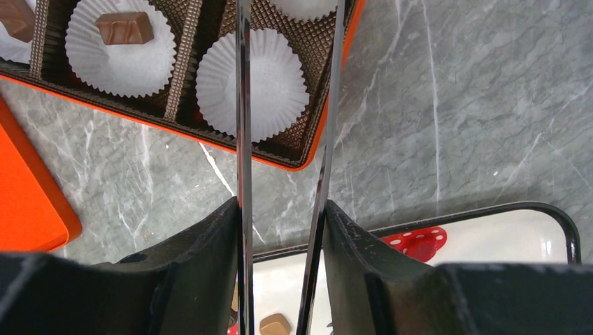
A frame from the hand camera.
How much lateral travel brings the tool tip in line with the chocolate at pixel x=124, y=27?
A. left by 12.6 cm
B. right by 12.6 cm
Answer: A
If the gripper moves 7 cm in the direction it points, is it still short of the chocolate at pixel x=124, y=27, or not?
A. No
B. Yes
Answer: B
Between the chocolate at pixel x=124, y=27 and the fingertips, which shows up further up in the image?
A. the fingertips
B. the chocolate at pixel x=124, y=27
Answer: B
